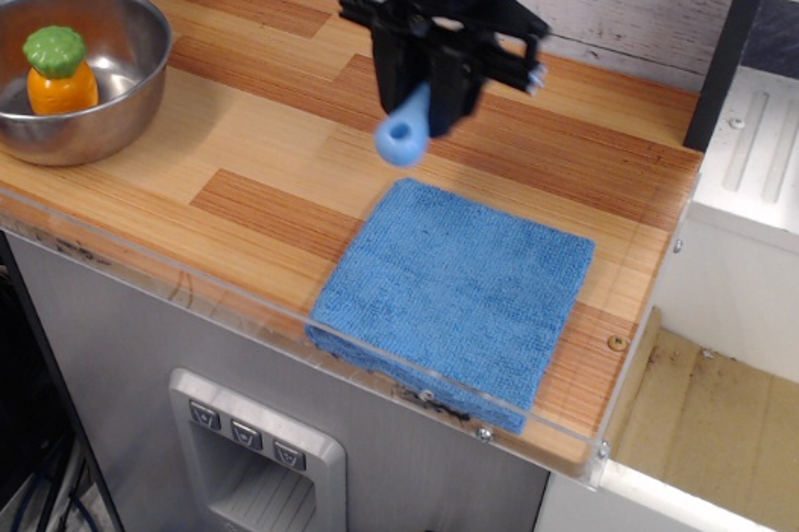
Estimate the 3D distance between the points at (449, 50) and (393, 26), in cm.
3.1
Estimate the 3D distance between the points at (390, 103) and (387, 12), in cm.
4.3
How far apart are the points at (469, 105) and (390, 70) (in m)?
0.041
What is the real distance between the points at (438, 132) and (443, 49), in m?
0.041
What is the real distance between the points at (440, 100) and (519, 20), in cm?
5.0
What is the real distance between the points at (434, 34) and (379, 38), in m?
0.024
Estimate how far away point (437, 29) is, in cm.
40.0
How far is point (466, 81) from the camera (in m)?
0.388
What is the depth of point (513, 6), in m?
0.379
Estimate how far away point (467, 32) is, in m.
0.385
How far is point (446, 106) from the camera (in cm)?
39.9
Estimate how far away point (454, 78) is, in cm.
38.7
